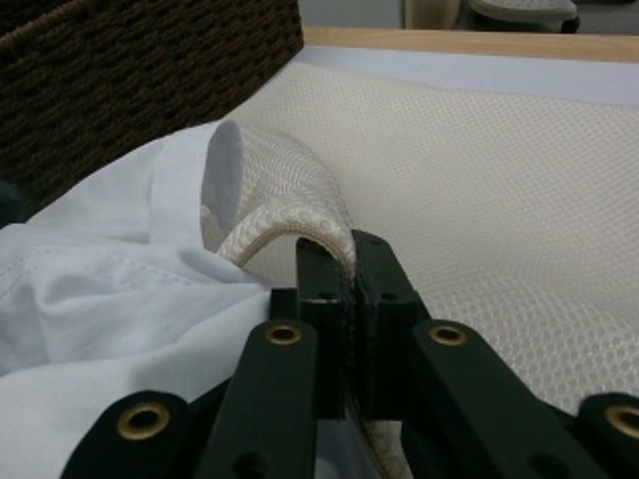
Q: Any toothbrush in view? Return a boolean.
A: False
Q: Does the point at (364, 22) appear closer to the camera than the point at (120, 32) in this picture? Return a boolean.
A: False
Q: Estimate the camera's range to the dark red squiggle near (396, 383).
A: Not in the image.
Q: Give the pixel coordinates of the shirt.
A: (80, 290)
